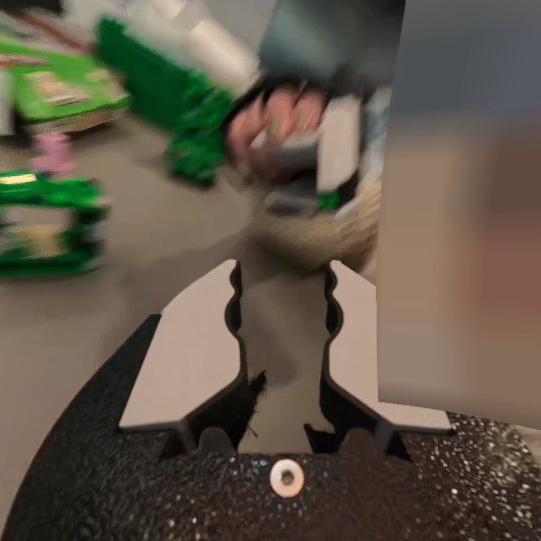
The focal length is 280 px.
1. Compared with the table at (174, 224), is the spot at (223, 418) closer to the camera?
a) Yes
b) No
a
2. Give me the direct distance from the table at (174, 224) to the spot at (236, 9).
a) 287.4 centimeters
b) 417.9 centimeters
b
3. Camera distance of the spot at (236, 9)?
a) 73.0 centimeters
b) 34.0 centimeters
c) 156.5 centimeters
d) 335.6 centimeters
d
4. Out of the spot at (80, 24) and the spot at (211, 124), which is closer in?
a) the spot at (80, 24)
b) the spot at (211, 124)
b
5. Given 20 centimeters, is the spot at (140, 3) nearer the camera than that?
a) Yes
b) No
b
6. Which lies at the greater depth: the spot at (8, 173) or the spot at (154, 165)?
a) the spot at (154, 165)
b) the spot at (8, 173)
a
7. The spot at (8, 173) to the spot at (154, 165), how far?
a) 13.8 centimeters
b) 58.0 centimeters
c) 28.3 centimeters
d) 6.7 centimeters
c
